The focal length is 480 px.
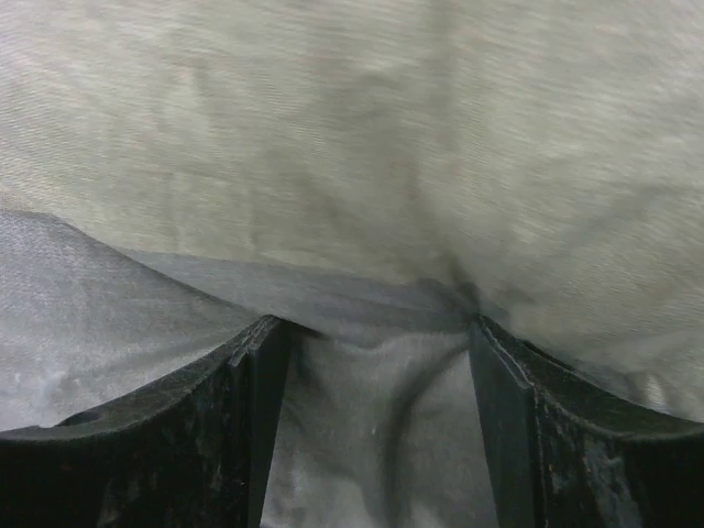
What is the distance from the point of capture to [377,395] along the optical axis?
0.145m

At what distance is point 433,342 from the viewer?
0.459 feet

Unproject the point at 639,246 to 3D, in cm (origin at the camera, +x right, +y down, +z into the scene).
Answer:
(7.1, -0.4, 11.1)

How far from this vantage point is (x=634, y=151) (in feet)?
0.349

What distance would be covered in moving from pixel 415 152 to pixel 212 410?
0.246ft

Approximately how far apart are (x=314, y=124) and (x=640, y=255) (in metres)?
0.087

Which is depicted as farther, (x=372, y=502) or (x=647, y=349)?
(x=372, y=502)

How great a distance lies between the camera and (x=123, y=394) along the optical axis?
0.156 meters

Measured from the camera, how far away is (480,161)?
115 mm

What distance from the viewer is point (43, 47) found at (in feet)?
0.409

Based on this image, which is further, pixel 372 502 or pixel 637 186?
pixel 372 502

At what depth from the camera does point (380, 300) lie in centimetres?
13.3

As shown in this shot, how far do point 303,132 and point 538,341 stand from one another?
86 millimetres

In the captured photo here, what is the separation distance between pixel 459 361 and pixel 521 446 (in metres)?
0.057

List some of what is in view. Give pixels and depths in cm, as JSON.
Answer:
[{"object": "cloth", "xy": [388, 144], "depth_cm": 12.0}]

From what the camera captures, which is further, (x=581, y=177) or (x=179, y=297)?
(x=179, y=297)

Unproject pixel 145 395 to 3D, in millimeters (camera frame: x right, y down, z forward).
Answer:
(-37, 24, 90)

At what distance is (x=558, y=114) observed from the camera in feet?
0.353
